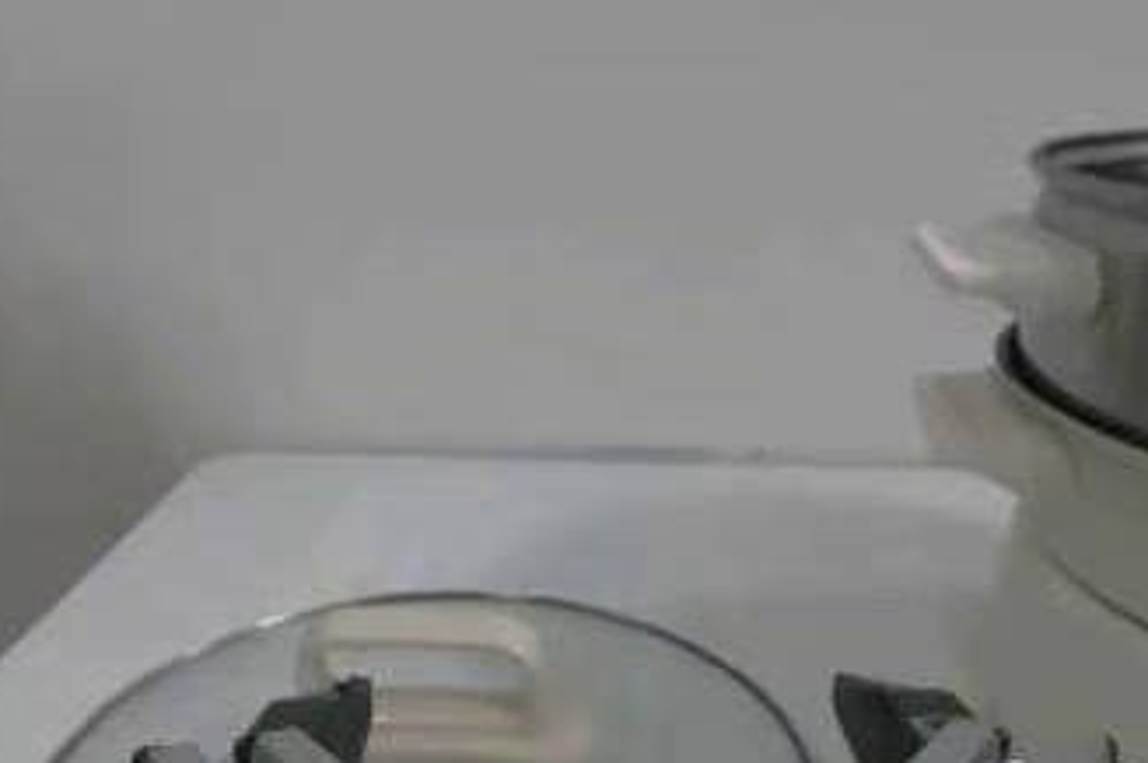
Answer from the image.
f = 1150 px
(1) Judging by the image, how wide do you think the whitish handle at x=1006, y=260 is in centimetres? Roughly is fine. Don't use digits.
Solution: five centimetres
